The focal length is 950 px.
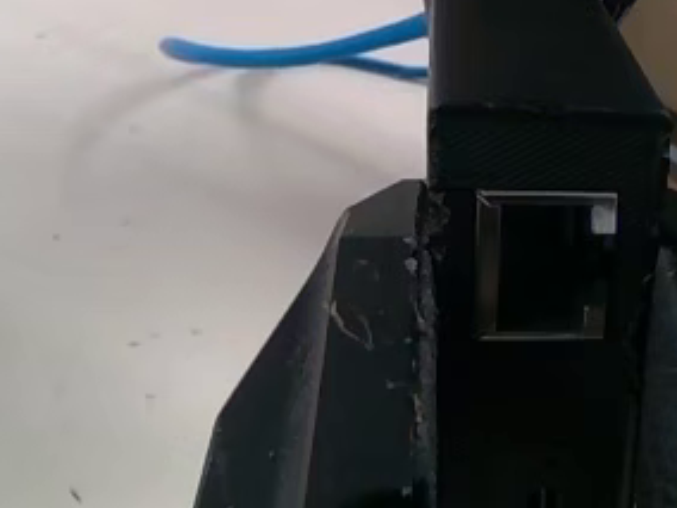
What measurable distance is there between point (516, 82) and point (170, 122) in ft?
0.826

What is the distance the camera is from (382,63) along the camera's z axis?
403 millimetres

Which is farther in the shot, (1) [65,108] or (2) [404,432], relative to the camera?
(1) [65,108]

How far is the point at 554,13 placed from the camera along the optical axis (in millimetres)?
97

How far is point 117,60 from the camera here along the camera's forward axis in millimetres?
335

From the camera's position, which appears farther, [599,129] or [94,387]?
[94,387]

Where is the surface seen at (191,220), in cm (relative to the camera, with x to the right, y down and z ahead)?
(-4.4, -1.0, 29.0)

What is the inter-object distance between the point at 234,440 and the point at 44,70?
0.275 m

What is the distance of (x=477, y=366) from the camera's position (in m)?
0.084

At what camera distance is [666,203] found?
7.8cm

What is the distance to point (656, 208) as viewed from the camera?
7.7 cm

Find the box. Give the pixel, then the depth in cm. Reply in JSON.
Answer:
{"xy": [537, 275], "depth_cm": 7.9}

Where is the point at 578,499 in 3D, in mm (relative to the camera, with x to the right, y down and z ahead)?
(22, 22, 88)

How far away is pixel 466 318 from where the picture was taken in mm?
82

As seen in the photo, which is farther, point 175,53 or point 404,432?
point 175,53

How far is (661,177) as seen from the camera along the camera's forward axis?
77 millimetres
